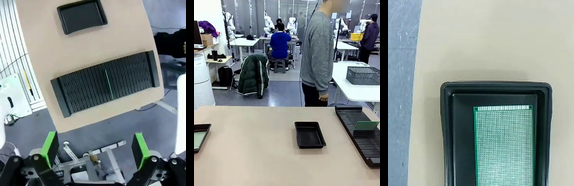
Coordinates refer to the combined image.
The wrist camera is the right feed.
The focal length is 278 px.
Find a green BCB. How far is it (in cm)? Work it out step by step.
Location: (504, 148)
Opposite edges: (474, 150), (533, 148)
Size in pixels = sqrt((533 - 474)^2 + (150 - 148)^2) = 59 px
Real size: about 8.0 cm
Distance from the camera = focal length * real size / size in pixels = 278 * 8.0 / 59 = 37.7 cm
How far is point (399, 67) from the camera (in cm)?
119.2
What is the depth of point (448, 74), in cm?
35.8
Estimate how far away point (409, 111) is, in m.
1.224
